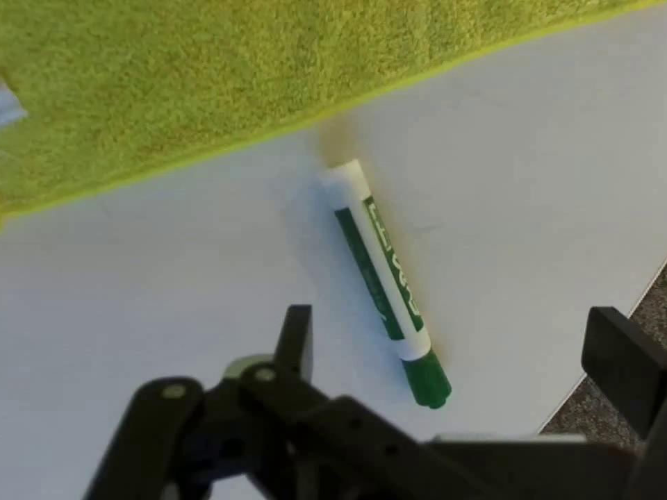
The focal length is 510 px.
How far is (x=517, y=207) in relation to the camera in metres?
0.226

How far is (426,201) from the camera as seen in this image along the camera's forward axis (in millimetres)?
226

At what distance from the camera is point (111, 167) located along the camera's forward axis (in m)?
0.220

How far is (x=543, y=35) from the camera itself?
21.2 cm

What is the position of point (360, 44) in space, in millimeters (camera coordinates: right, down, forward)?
(12, -86, 213)

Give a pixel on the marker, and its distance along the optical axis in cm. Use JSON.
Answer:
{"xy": [388, 277], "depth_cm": 22.2}

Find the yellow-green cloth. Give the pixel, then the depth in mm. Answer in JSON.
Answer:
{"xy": [185, 83], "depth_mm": 213}

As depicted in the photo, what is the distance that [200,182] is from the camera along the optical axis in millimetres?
225

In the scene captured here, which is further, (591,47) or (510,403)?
(510,403)

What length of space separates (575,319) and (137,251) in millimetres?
204

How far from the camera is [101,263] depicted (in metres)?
0.233

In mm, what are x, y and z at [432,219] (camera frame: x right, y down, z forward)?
(45, -14, 228)

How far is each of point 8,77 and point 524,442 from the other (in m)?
0.228

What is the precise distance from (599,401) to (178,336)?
3.633 ft

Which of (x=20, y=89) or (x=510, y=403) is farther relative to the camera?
(x=510, y=403)

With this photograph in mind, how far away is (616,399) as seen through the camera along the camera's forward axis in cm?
13.8

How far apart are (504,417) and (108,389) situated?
0.192 meters

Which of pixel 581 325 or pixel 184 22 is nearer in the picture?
pixel 184 22

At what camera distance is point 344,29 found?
21.2cm
